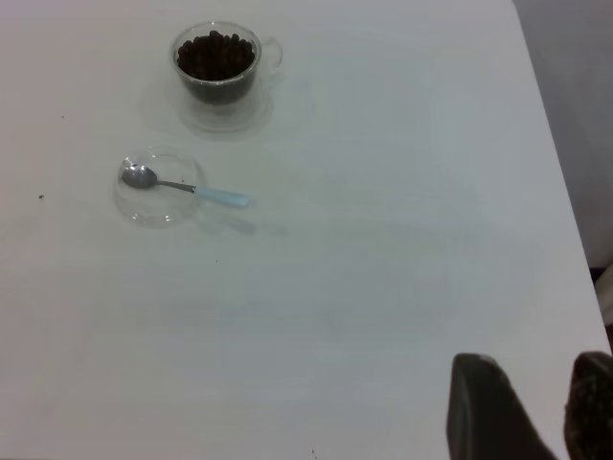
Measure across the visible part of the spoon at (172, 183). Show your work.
Actual size ≈ 12.8 cm
Edges: (122, 173), (250, 199)
Size in the image = √((250 − 122)² + (199 − 173)²) = 131 px
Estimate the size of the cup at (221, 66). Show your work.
Actual size ≈ 10.7 cm
Edges: (202, 126), (235, 24)
Size in the image = √((235 − 202)² + (126 − 24)²) = 107 px
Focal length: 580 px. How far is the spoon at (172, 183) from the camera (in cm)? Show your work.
Depth = focal length × actual size / size in the image = 580 × 12.8 / 131 = 56.7 cm
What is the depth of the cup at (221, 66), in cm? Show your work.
Depth = focal length × actual size / size in the image = 580 × 10.7 / 107 = 58.0 cm
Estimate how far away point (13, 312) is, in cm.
49.7
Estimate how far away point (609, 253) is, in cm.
126.0
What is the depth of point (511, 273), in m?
0.525
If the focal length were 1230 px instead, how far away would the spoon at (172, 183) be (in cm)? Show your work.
Depth = focal length × actual size / size in the image = 1230 × 12.8 / 131 = 120.2 cm
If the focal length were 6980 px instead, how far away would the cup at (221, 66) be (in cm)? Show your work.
Depth = focal length × actual size / size in the image = 6980 × 10.7 / 107 = 698.0 cm
